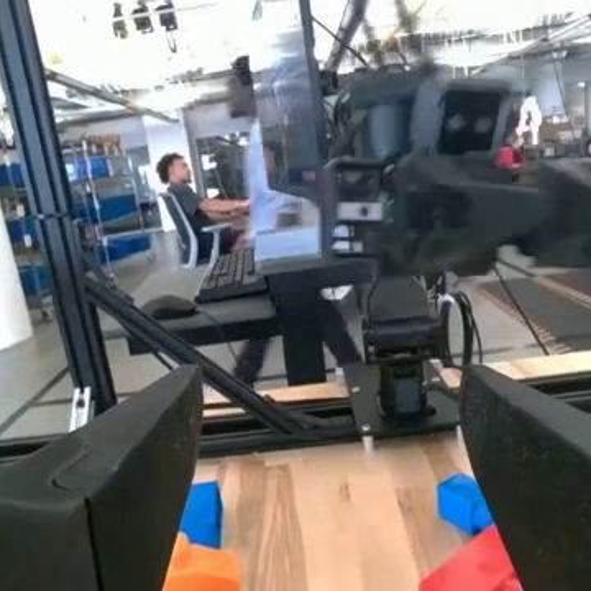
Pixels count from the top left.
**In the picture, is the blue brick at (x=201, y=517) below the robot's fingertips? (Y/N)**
Y

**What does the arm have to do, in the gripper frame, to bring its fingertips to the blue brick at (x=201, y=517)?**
left by 3.4 inches, down by 11.7 inches, forward by 11.0 inches

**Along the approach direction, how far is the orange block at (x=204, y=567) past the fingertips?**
8.4 inches

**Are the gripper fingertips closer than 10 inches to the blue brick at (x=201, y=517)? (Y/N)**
N

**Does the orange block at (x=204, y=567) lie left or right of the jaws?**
left

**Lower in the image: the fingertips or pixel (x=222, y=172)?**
the fingertips

